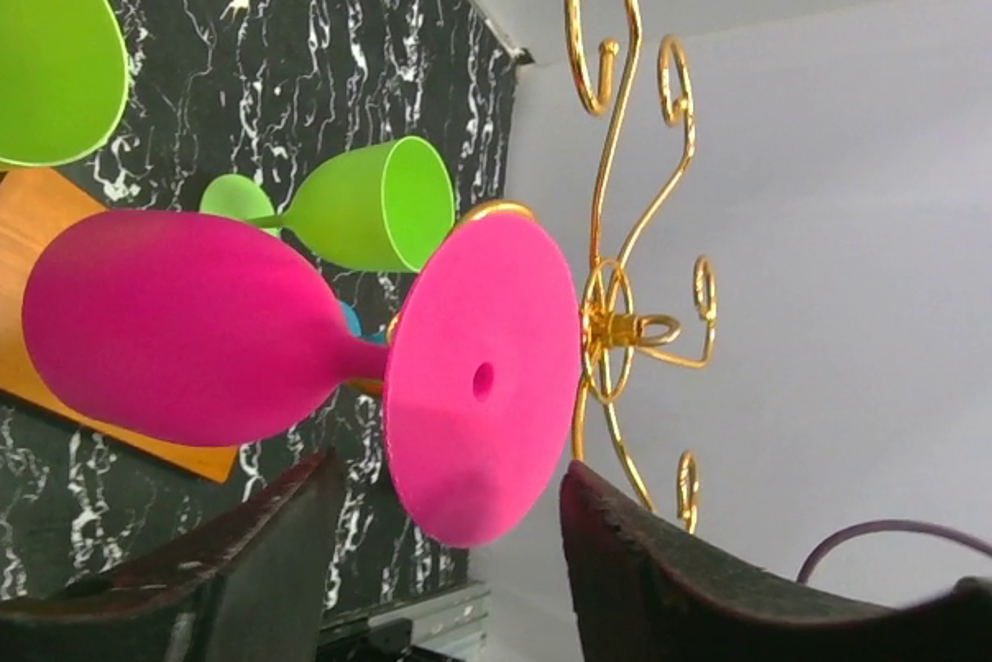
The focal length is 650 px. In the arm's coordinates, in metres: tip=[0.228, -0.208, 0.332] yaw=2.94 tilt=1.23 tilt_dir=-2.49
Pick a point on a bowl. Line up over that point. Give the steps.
Bowl: pixel (169, 350)
Where the gripper would land: (447, 467)
Gap right in the picture ≈ -0.012 m
Gap up in the picture ≈ 0.026 m
Picture right, in the arm's axes = (cos(yaw), sin(yaw)) = (cos(2.94), sin(2.94)) = (-0.980, 0.200)
Picture up, in the arm's axes = (-sin(yaw), cos(yaw)) = (-0.200, -0.980)
Move = gap right × picture right + gap up × picture up = -0.012 × (-0.980, 0.200) + 0.026 × (-0.200, -0.980) = (0.007, -0.028) m
Target = tip + move = (0.228, -0.208) + (0.007, -0.028) = (0.235, -0.236) m
Length of the move = √(0.007² + (-0.028)²) = 0.029 m
Lined up to begin with (within 0.02 m)? 0.029 ≥ 0.02, so no
